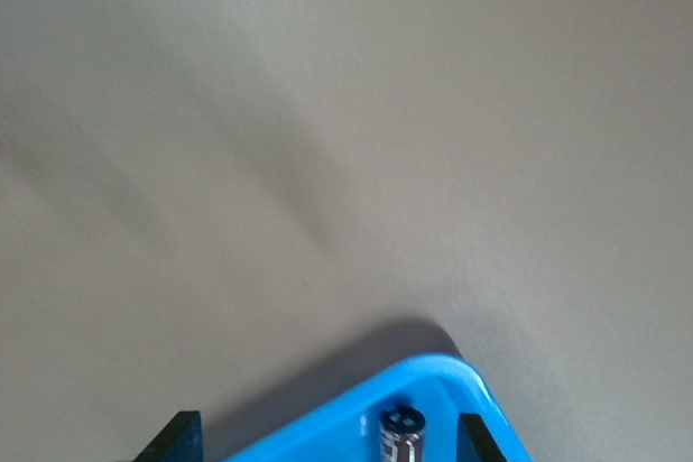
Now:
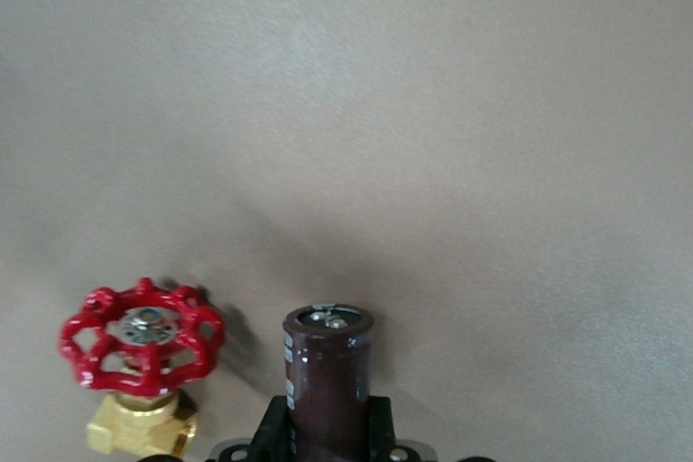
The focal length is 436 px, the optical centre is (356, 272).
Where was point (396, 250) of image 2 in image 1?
out of view
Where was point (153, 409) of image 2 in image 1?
out of view
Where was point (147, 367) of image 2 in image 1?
out of view
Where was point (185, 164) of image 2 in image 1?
out of view
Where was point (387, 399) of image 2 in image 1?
on the gripper
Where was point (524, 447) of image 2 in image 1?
out of view
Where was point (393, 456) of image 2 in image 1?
on the gripper
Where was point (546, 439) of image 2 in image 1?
out of view
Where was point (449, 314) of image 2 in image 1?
out of view
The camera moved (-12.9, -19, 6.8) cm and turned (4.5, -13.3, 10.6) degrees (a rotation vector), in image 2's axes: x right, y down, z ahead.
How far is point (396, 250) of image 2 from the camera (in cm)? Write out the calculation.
Same point in image 1: out of view, so can't triangulate
Depth ≈ 16.0 cm
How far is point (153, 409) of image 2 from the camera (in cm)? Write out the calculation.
Same point in image 1: out of view, so can't triangulate
Depth ≈ 15.9 cm
